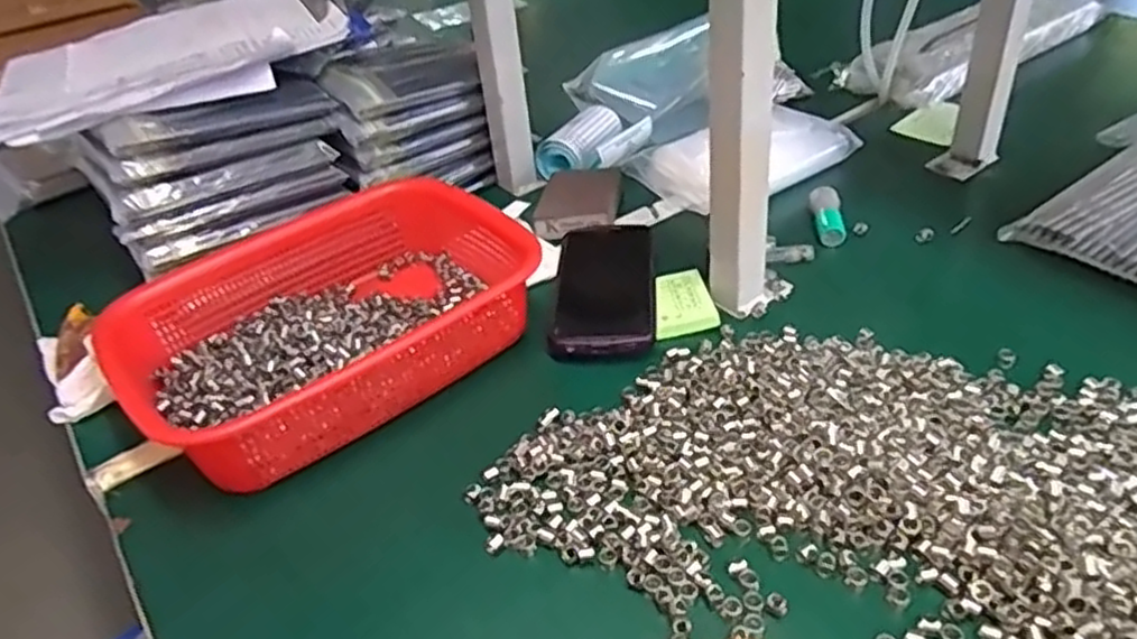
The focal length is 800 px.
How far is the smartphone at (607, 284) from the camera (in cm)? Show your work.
Opposite edges: (600, 226), (600, 358)
Physical size across the line of sight ≈ 10.5 cm
Size in pixels = 358 - 226 = 132 px
Distance = focal length · physical size / size in pixels = 800 · 10.5 / 132 = 63.6 cm
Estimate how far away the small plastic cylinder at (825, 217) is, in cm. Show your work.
Opposite edges: (821, 186), (834, 248)
Physical size across the line of sight ≈ 5.4 cm
Size in pixels = √((834 - 821)² + (248 - 186)²) = 63 px
Distance = focal length · physical size / size in pixels = 800 · 5.4 / 63 = 68.6 cm
